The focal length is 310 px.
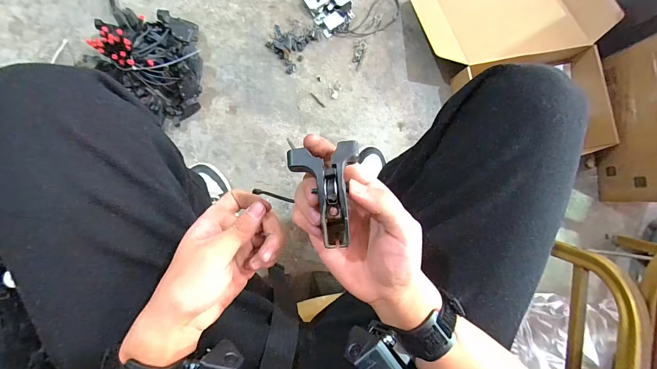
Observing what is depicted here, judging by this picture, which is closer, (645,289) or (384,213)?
(384,213)

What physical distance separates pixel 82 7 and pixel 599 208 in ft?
4.759

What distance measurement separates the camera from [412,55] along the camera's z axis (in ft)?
2.706

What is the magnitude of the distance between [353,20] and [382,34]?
0.084m

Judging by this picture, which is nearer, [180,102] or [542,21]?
[180,102]

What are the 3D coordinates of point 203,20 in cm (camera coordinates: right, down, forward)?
(-30.0, -39.2, 74.5)

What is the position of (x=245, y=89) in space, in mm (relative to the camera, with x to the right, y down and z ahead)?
(-200, -231, 754)

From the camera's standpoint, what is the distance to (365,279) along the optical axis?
0.833 feet

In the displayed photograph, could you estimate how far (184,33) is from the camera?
0.688m

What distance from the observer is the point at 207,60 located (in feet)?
2.432

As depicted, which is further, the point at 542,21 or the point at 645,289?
the point at 542,21

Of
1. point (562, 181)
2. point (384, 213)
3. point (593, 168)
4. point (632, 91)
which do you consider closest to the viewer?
point (384, 213)

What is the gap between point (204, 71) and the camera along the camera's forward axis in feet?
2.427

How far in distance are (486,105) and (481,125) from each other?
2.1 cm

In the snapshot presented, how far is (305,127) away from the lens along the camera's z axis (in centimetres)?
76.7

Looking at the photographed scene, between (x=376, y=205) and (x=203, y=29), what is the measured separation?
0.736 metres

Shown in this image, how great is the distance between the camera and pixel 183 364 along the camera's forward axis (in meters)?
0.255

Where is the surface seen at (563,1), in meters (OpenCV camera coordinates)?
(0.645, -0.500, 0.853)

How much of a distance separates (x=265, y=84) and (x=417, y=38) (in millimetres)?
415

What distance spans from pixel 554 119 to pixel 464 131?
78 mm

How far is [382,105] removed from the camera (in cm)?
79.6

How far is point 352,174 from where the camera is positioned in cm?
24.0

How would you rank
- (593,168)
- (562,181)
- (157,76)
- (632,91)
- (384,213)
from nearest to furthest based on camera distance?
(384,213)
(562,181)
(157,76)
(632,91)
(593,168)
